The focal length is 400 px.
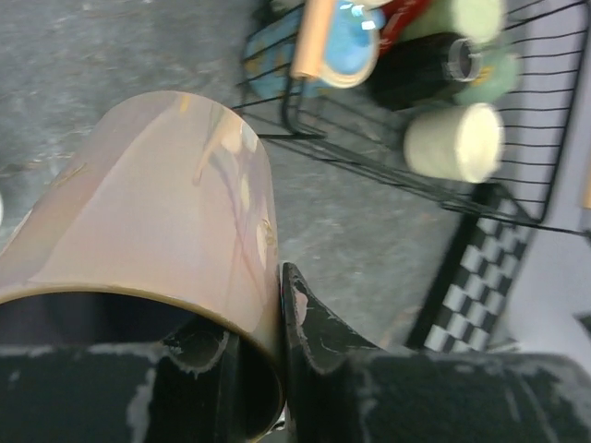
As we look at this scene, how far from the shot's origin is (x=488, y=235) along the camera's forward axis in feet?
2.237

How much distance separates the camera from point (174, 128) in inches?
5.16

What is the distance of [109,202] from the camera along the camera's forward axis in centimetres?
9.6

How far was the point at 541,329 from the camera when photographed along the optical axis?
0.805 metres

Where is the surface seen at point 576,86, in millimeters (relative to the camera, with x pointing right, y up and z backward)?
(376, 182, -555)

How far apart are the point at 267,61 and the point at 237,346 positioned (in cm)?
36.0

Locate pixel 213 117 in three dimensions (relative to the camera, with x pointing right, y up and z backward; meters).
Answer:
(-0.031, 0.039, -0.147)

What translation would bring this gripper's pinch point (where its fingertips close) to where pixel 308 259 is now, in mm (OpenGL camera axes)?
(28, -32, -387)

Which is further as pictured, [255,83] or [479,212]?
[479,212]

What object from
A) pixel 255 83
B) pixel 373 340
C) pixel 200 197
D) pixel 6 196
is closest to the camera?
pixel 200 197

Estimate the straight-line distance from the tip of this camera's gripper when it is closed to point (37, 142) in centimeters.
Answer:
32.0

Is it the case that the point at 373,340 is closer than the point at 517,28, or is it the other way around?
the point at 373,340

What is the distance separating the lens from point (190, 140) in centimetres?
12.8

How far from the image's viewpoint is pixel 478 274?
2.229 feet

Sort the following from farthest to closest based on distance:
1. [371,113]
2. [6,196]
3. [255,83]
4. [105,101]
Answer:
[371,113] → [255,83] → [105,101] → [6,196]

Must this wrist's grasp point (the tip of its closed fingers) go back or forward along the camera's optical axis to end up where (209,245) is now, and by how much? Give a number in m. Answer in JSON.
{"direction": "back", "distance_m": 0.052}

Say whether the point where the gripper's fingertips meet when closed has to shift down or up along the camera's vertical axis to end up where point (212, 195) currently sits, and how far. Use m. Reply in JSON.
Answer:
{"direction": "up", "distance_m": 0.027}

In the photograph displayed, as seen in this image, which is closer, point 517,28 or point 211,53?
point 211,53

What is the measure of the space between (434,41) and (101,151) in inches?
17.20

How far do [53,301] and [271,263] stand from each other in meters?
0.073

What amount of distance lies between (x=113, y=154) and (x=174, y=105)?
40 millimetres

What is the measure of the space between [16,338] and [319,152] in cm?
44.9

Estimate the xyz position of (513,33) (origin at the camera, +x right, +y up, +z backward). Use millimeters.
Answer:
(374, 323, -705)

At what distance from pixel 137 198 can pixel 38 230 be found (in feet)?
0.078

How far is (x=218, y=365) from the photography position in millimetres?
63

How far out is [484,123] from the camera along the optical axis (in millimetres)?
517

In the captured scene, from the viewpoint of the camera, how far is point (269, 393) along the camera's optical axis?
0.361 feet
